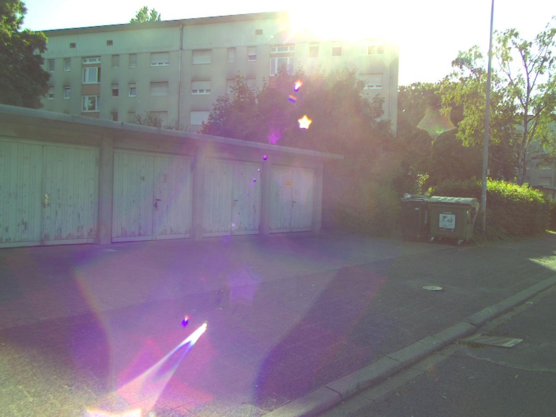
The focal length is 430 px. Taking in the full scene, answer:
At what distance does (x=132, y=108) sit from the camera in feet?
129

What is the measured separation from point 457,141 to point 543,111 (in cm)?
704

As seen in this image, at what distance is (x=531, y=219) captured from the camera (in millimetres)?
18519

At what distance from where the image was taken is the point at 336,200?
16.3 metres

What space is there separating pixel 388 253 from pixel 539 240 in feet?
27.5

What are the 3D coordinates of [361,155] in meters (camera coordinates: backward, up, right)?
(-15.90, 1.86, 3.00)

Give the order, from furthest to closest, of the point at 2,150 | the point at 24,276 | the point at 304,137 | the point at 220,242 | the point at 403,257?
1. the point at 304,137
2. the point at 220,242
3. the point at 403,257
4. the point at 2,150
5. the point at 24,276

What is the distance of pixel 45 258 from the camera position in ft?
25.7

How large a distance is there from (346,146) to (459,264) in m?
8.32

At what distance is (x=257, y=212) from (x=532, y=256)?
25.3ft

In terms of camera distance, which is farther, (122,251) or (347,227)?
(347,227)

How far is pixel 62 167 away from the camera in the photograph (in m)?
9.38

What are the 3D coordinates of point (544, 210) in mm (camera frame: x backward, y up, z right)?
(-19624, -51, 11420)

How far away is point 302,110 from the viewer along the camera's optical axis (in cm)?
1570

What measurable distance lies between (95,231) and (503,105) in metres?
33.5

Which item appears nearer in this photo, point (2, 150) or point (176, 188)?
point (2, 150)

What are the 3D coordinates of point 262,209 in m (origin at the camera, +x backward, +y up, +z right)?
(-14.25, -0.03, -0.54)

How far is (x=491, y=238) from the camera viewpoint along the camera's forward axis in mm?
15198

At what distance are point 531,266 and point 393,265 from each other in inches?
135

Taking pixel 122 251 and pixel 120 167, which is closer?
pixel 122 251

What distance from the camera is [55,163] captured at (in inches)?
366

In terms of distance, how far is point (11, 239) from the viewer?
8.69 meters

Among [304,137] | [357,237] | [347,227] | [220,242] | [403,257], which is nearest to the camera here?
[403,257]
